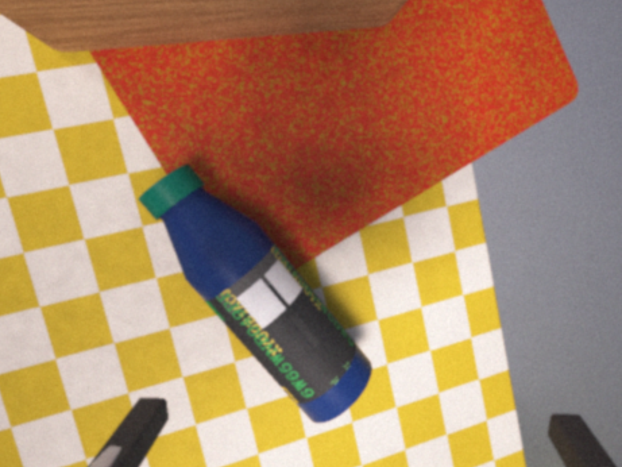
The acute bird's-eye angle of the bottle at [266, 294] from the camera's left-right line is 52 degrees.
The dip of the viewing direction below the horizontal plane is 80 degrees.
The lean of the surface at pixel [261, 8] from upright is 0 degrees.
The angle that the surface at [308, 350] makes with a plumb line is 80 degrees.
